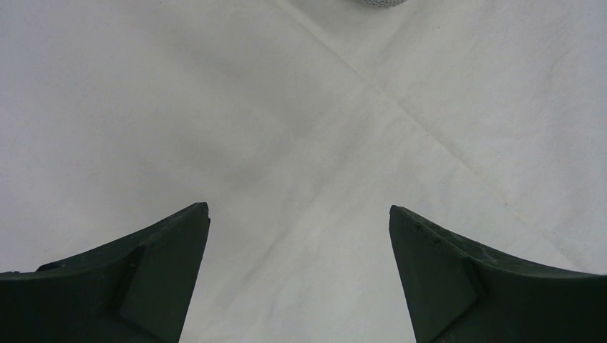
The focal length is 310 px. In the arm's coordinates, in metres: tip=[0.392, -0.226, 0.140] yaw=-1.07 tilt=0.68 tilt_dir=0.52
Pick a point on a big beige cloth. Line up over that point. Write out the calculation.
Big beige cloth: at (144, 107)
Where the gripper would land: (301, 167)
Gap right in the image ≈ -0.130 m
Gap up in the image ≈ 0.050 m
Image right, in the arm's axes = (cos(yaw), sin(yaw)) = (cos(-1.07), sin(-1.07)) = (0.480, -0.877)
Image up, in the arm's axes = (-sin(yaw), cos(yaw)) = (0.877, 0.480)
Move = gap right × image right + gap up × image up = -0.130 × (0.480, -0.877) + 0.050 × (0.877, 0.480) = (-0.019, 0.138) m
New position = tip + move = (0.392, -0.226) + (-0.019, 0.138) = (0.373, -0.088) m
Distance to move = √((-0.019)² + 0.138²) = 0.139 m
Already lined up (within 0.02 m)? 0.139 ≥ 0.02, so no
